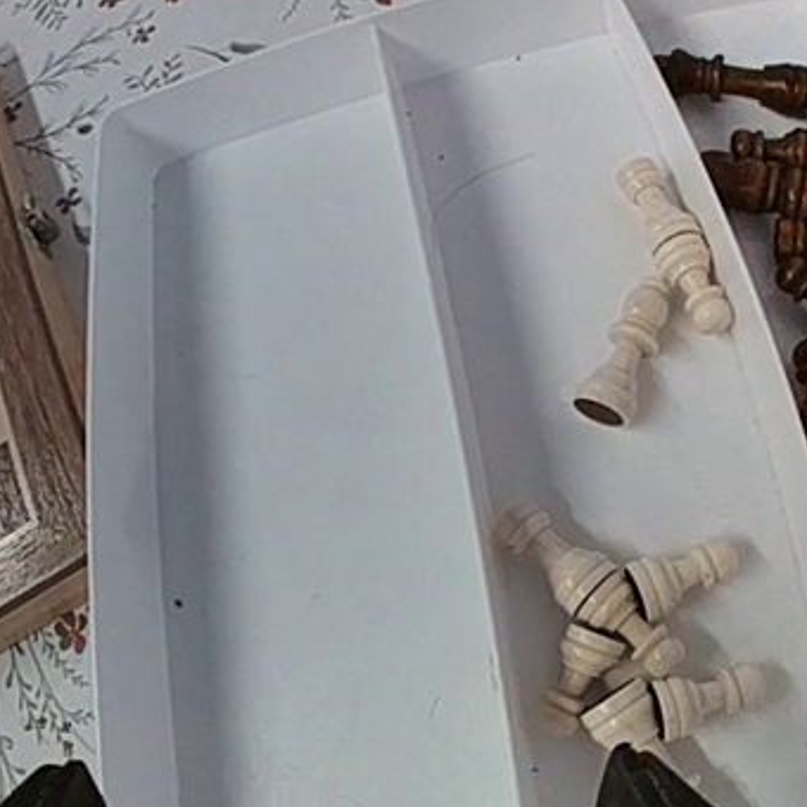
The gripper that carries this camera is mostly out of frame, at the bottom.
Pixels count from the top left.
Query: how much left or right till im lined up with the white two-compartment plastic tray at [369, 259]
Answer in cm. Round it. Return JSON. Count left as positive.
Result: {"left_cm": -1}
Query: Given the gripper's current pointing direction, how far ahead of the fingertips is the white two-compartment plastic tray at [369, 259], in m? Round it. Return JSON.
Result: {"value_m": 0.19}
